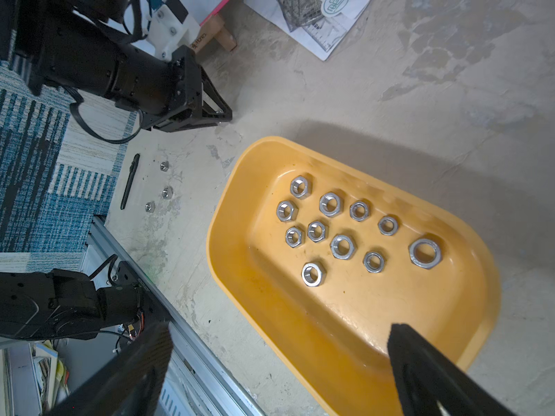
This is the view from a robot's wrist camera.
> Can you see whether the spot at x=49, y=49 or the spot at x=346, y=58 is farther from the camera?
The spot at x=346, y=58.
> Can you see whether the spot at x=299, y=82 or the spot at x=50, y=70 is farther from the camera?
The spot at x=299, y=82.
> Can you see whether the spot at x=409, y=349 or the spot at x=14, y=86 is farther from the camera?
The spot at x=14, y=86.
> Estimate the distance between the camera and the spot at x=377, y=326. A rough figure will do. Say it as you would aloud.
Twenty-three centimetres.
